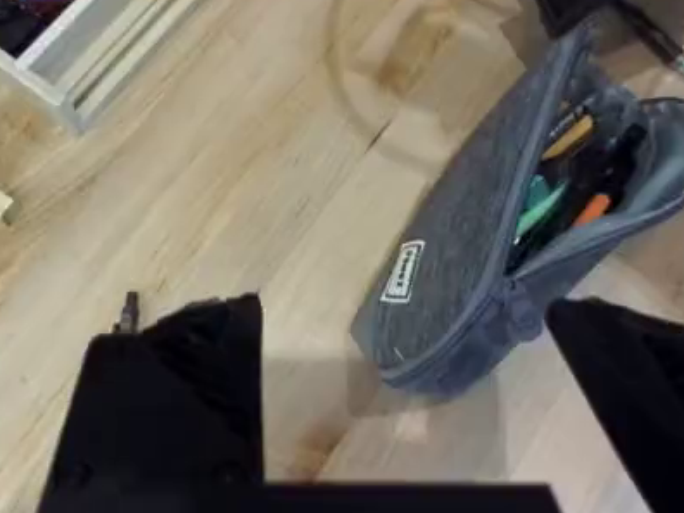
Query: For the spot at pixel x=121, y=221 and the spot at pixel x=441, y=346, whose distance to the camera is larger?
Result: The spot at pixel x=121, y=221
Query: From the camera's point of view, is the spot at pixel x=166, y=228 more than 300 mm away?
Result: Yes
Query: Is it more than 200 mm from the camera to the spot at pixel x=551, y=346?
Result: Yes
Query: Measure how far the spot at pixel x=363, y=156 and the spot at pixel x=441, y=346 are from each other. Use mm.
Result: 159 mm
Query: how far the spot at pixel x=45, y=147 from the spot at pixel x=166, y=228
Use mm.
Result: 103 mm
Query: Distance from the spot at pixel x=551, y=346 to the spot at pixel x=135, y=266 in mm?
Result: 264 mm
